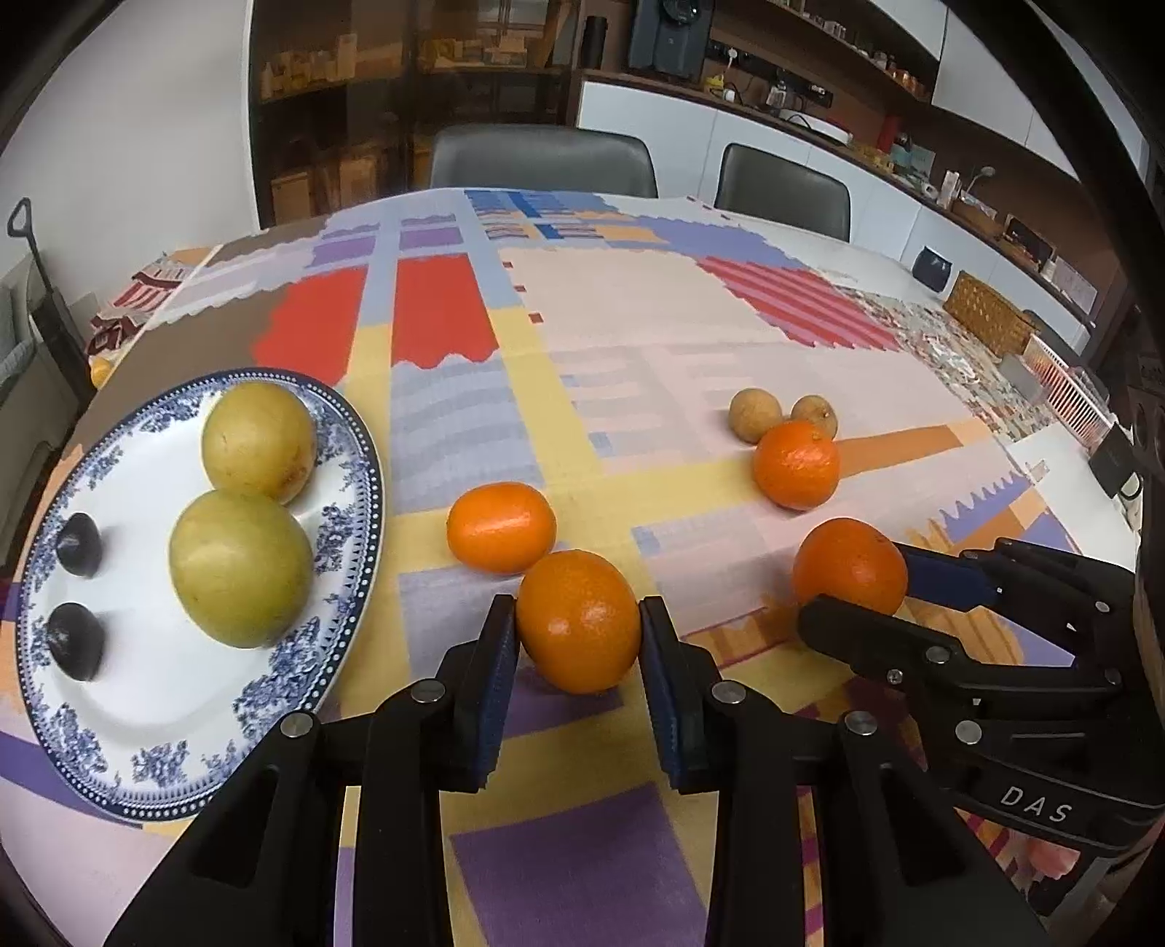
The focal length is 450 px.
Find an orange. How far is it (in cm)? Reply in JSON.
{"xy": [576, 610], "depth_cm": 10.6}
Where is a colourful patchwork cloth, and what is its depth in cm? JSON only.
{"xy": [564, 343], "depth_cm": 25.0}
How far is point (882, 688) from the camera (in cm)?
13.3
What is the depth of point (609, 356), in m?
0.24
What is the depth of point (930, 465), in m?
0.23
